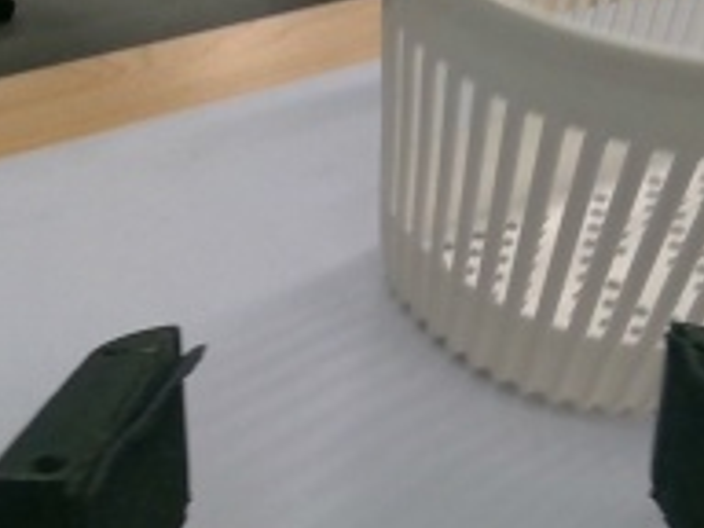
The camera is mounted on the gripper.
Tell me the distance from the viewpoint to pixel (x=119, y=364). Report lengths in inches. Reply in plain English.

That's 3.6 inches.

Tell me the distance from the viewpoint to pixel (x=687, y=401). Report lengths in inches. Reply in plain English.

That's 3.7 inches.

Tell me the distance from the viewpoint to pixel (x=328, y=86). Report lengths in inches. Reply in plain English.

That's 12.8 inches.

Tell me the distance from the viewpoint to pixel (x=137, y=16). Report lengths in inches. Reply in plain English.

That's 67.3 inches.

